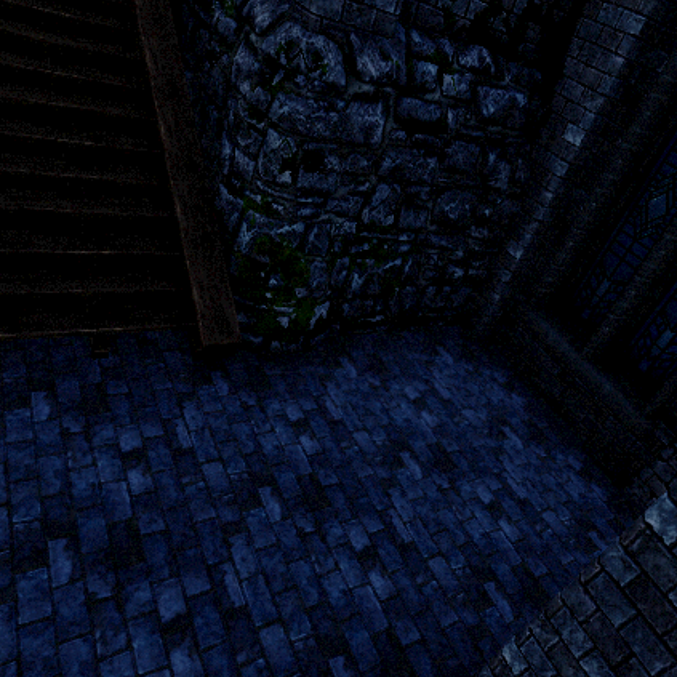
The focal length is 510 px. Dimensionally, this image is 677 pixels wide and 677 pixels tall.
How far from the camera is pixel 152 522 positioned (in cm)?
406

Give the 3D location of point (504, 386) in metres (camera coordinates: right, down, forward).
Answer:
(2.24, 0.65, 6.57)

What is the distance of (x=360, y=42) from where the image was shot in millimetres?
4740

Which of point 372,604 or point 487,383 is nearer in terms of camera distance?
point 372,604

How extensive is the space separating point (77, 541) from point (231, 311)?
93.2 inches

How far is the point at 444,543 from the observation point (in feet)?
14.6

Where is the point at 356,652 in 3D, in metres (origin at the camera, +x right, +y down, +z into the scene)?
(0.14, 2.26, 3.58)

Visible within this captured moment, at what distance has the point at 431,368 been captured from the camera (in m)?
6.47

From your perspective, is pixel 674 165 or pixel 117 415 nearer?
pixel 117 415

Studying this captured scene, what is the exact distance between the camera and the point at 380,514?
455 cm

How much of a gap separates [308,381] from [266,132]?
252cm

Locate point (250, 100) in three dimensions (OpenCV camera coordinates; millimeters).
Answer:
(-775, -2208, 5053)

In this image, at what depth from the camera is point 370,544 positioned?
429 cm

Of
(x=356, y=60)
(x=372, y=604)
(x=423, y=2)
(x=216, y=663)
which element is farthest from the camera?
(x=423, y=2)

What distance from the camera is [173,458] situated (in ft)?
15.0

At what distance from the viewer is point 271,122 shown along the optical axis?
4.83 m

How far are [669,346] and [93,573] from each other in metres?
5.88

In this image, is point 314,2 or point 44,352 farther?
point 44,352

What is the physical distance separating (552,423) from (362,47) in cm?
469

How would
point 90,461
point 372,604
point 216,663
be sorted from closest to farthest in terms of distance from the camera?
point 216,663 → point 372,604 → point 90,461

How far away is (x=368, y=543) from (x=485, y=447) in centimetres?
196

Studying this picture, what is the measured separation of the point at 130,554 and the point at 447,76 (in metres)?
5.22

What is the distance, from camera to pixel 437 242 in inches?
253
